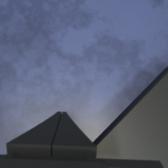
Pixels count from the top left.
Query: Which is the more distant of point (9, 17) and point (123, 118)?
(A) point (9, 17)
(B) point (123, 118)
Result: (A)
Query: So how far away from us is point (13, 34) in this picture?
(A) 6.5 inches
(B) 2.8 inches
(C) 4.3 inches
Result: (A)
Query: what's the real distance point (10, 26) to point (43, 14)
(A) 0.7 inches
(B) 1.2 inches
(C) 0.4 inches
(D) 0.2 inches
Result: (B)
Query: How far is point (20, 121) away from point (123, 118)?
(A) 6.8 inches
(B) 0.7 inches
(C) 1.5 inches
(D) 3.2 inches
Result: (D)
